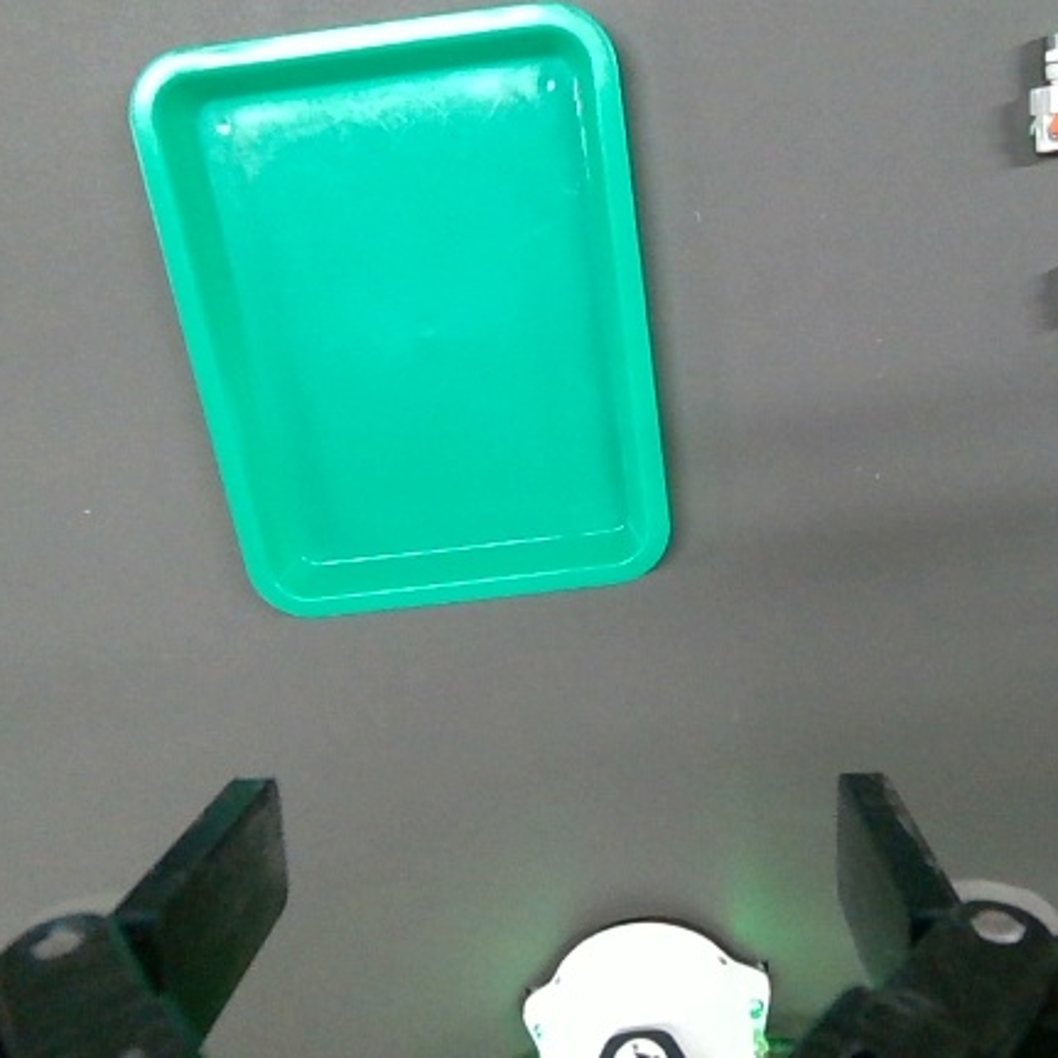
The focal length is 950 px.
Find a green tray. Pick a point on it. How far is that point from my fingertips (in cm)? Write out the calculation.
Where the fingertips would meet: pixel (564, 839), depth ~ 16.4 cm
Green tray: pixel (396, 200), depth ~ 54.7 cm
Forward = object depth - fingertip depth = 54.7 - 16.4 = 38.3 cm
Right of the fingertips ~ -12.1 cm
Down from the fingertips ~ -22.3 cm
Straight-line distance = sqrt(forward**2 + right**2 + down**2) = sqrt(38.3**2 + (-12.1)**2 + (-22.3)**2) = 45.9 cm
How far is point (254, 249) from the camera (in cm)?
55.4
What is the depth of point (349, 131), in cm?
53.5
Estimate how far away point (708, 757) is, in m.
0.665
